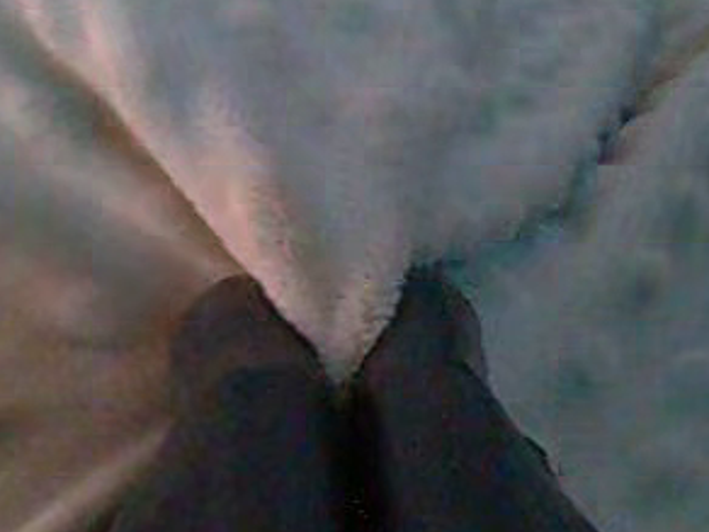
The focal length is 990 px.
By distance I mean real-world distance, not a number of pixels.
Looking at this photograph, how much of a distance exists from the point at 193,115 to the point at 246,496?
0.147 feet

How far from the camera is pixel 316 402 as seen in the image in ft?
0.252

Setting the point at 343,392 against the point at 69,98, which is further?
the point at 69,98

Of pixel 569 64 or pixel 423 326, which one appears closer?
pixel 423 326

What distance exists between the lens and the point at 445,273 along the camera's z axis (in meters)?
0.100

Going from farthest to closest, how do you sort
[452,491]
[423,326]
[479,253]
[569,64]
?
[569,64], [479,253], [423,326], [452,491]

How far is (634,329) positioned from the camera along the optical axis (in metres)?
0.110

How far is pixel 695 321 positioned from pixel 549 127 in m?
0.028

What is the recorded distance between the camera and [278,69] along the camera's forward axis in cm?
10.4

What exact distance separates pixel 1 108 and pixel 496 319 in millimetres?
57

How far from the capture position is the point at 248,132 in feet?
0.320

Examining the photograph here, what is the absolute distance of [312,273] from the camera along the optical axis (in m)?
0.092

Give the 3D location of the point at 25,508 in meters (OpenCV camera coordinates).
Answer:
(-0.030, 0.022, 0.086)

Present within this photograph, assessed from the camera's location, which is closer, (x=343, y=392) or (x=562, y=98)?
(x=343, y=392)

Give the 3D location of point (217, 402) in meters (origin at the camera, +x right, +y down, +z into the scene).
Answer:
(-0.011, 0.011, 0.079)

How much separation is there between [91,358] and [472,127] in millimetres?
51

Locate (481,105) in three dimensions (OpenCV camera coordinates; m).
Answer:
(0.015, -0.019, 0.119)

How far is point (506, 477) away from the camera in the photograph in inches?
2.64

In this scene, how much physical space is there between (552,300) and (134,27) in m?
0.053

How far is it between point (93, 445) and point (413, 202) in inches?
1.57

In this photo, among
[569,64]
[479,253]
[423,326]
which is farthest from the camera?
[569,64]

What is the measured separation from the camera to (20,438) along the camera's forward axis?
0.296 feet

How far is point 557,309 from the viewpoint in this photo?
0.353 ft
